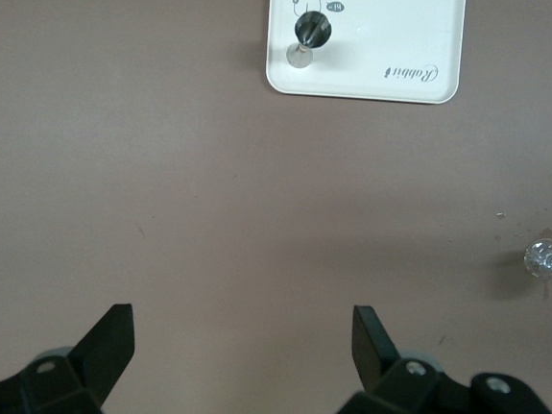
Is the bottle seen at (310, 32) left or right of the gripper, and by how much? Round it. right: 7 centimeters
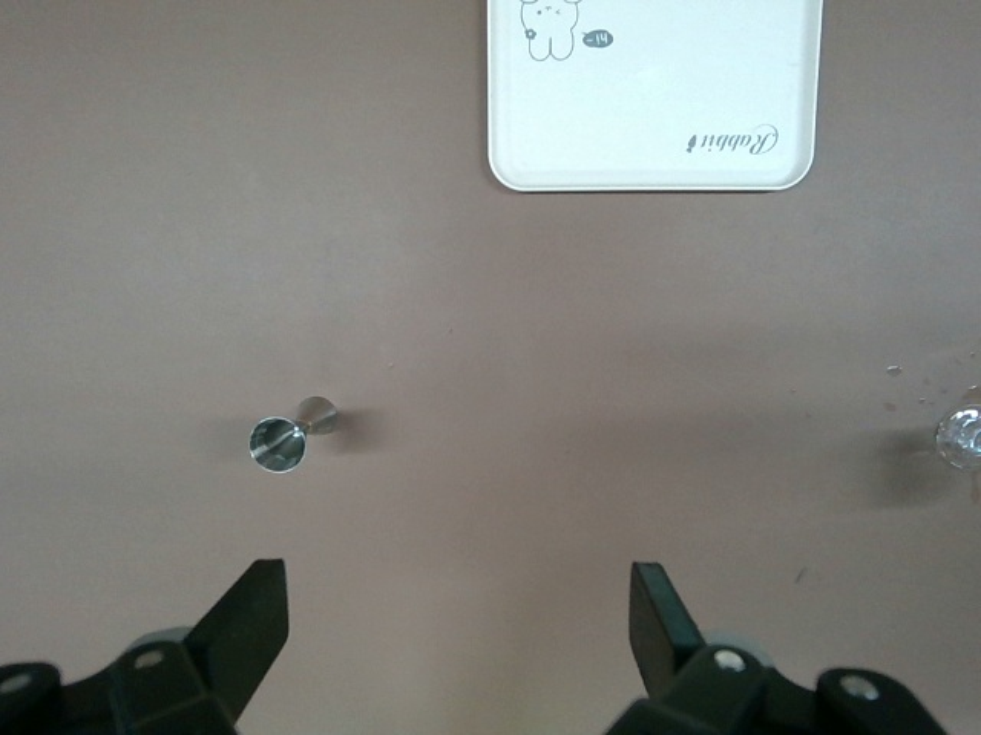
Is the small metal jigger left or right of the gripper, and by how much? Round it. left: 17 centimeters
